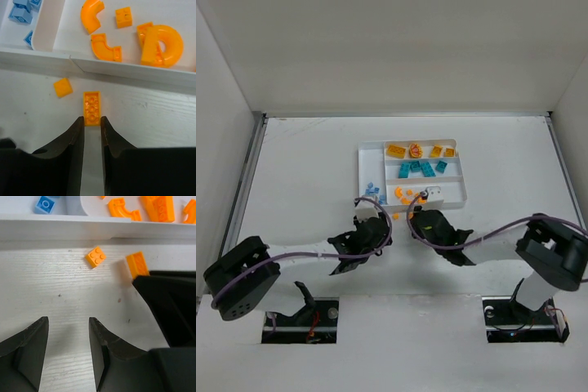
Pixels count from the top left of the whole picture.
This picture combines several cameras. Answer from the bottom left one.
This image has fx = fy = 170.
gripper aperture needed for the small orange brick at (96, 256)? No need to be exact.
19 mm

How far away from the viewer does the small orange brick at (96, 256) sit? No need to be exact.
176 mm

